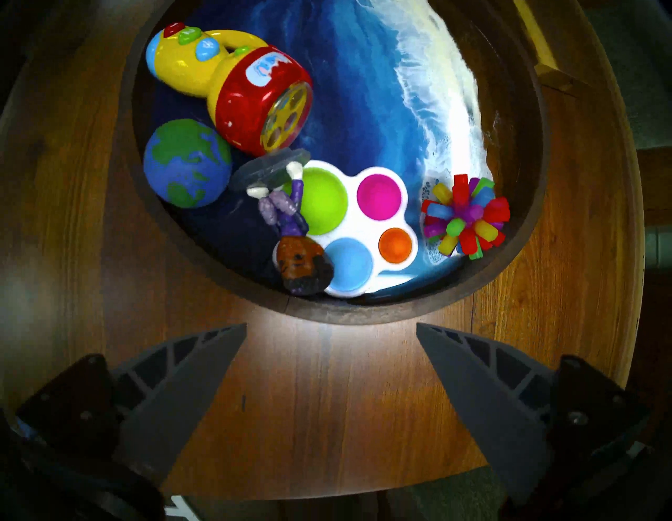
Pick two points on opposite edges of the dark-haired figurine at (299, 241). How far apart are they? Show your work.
Physical size ≈ 7.8 cm
Opposite edges: (279, 190), (319, 292)
Apparent size = √((319 - 279)² + (292 - 190)²) = 110 px
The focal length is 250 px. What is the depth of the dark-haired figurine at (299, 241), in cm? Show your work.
Distance = focal length × physical size / apparent size = 250 × 7.8 / 110 = 17.7 cm
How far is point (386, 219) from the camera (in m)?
0.234
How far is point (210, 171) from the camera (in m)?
0.169
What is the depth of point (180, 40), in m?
0.156
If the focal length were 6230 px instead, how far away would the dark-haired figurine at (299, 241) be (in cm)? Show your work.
Distance = focal length × physical size / apparent size = 6230 × 7.8 / 110 = 441.8 cm
